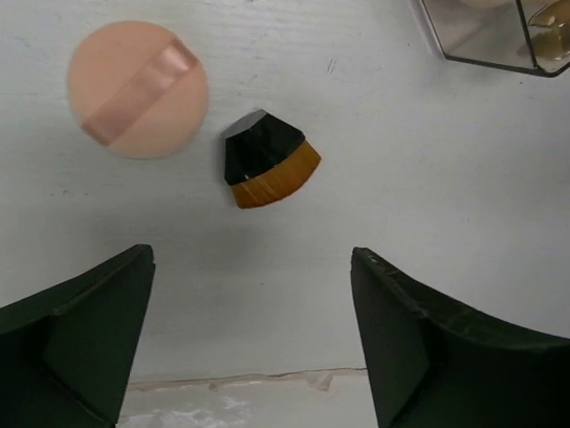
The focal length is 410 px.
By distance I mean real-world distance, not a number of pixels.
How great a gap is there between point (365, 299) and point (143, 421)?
20.6 centimetres

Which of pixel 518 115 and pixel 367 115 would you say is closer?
pixel 367 115

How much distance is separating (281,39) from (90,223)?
0.130 metres

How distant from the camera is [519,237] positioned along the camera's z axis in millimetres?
287

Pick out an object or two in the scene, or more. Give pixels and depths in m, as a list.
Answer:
- white table [440, 164]: 0.245 m
- peach round puff [138, 89]: 0.175 m
- small black brush [268, 161]: 0.189 m

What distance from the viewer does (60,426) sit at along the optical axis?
3.28 inches

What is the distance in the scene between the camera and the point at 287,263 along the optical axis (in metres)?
0.244

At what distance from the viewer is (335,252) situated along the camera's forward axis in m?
0.251

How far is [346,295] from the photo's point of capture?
267 mm

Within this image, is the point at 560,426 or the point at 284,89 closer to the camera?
the point at 560,426

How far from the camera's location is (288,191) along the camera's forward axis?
0.645 feet

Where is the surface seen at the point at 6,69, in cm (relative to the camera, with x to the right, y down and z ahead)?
(-11.8, -6.1, 16.6)

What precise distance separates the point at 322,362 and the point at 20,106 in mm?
235

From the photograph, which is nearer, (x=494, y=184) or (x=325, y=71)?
(x=325, y=71)

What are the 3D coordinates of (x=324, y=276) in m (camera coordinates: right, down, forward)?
(0.024, 0.038, 0.256)

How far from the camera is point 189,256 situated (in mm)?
225

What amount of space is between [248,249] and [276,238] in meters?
0.017

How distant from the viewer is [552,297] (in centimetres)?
32.3
